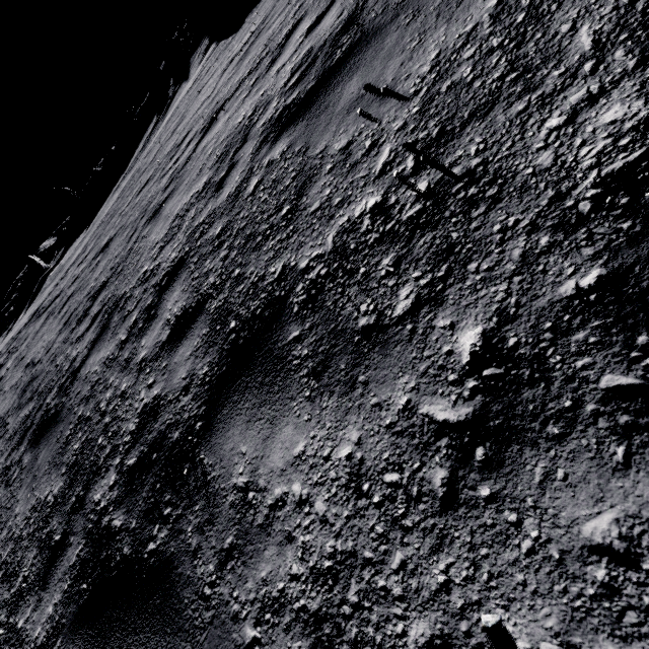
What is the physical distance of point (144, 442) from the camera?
2.58 metres

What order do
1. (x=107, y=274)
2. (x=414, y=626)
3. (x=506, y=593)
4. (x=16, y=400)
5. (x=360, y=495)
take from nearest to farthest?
(x=506, y=593) < (x=414, y=626) < (x=360, y=495) < (x=107, y=274) < (x=16, y=400)

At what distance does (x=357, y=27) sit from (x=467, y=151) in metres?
2.43

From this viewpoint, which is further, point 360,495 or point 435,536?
point 360,495

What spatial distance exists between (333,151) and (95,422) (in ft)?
11.9

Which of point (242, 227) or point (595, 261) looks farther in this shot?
point (242, 227)

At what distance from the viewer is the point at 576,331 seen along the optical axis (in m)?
0.96

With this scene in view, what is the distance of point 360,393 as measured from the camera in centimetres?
140

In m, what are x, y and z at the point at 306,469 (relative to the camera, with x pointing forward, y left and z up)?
(1.44, 0.08, -0.64)

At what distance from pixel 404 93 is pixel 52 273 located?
4269 centimetres

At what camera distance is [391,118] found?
204cm

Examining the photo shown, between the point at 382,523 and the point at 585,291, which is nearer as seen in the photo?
the point at 585,291

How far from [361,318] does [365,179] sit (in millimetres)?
951

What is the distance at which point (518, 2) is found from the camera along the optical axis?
5.47 feet

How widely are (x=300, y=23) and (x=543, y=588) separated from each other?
20.8ft

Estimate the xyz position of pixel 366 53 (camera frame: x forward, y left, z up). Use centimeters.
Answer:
(262, -34, 219)

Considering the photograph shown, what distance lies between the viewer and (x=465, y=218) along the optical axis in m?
1.38

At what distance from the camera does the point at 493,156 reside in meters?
1.41

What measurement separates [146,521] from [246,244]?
211 centimetres

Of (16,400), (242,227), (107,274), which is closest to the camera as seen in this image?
(242,227)

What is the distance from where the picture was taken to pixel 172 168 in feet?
22.9

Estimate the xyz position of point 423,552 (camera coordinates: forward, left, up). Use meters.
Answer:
(1.01, -0.31, -0.71)

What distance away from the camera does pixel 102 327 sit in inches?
202
